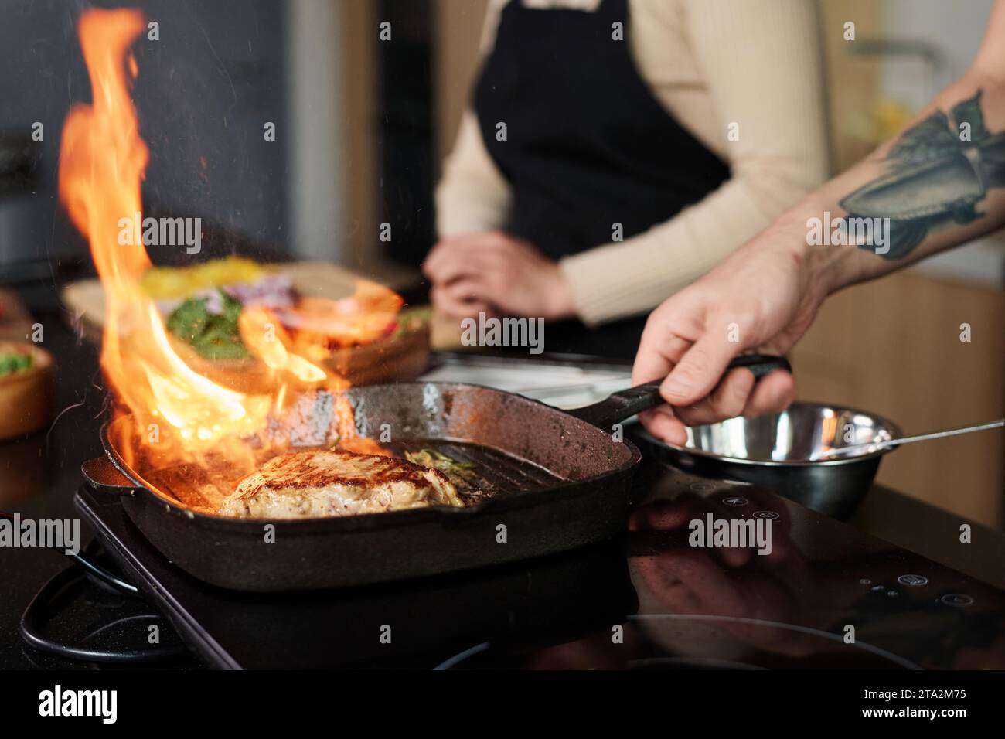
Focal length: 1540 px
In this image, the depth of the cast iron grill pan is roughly 80.4 cm.
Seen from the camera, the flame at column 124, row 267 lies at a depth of 101.2 cm.
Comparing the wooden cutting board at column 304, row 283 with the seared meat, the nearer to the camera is the seared meat.
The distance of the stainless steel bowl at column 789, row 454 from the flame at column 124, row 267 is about 46.4 cm.
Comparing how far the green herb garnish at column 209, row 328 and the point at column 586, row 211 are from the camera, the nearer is the green herb garnish at column 209, row 328.
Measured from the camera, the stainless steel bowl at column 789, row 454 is 105.5 cm away.
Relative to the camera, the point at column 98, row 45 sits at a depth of 97.2 cm.
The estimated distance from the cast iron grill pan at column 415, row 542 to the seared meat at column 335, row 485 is 7.2 cm.
